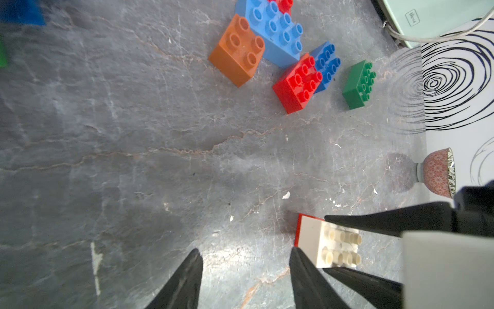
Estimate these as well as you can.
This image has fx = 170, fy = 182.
The axial distance from the jaws to the cream plastic brick is 2.8 cm.
For alignment with the cream plastic brick, the direction of travel is right.
